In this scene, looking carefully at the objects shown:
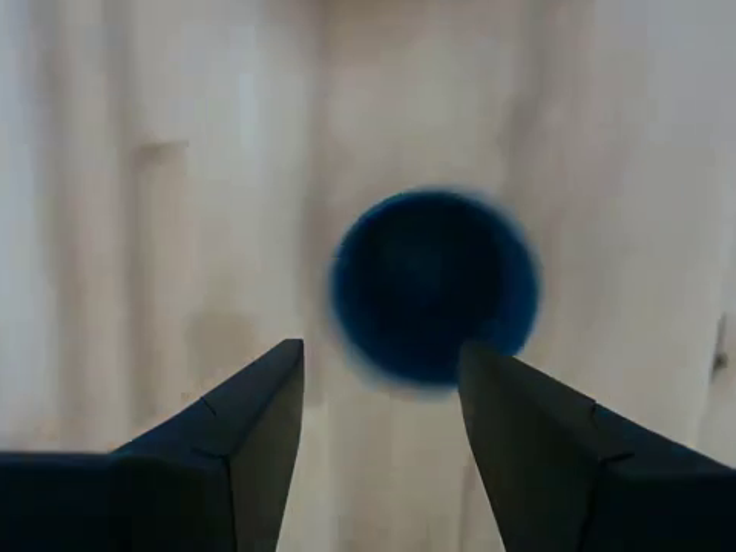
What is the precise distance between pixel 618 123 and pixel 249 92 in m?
0.20

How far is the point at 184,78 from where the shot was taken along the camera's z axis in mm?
275

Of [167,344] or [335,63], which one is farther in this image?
[167,344]

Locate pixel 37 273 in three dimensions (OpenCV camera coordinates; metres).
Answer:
(-0.207, -0.001, 0.295)

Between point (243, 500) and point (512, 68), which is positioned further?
point (512, 68)

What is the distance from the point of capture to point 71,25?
27.1 centimetres

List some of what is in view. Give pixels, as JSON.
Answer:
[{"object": "small dark blue cup", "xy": [433, 284]}]

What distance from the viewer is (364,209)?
28.4 cm

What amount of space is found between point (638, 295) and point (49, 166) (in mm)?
351

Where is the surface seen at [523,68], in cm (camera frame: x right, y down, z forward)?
(8.3, -11.1, 27.2)

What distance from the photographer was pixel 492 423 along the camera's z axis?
0.287 feet

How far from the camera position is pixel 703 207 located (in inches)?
11.07

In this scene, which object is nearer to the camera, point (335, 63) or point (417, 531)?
point (335, 63)

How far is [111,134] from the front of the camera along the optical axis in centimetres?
28.0

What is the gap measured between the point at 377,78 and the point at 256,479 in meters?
0.25

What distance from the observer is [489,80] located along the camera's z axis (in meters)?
0.27

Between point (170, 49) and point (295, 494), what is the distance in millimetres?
279

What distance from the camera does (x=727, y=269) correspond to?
286 millimetres
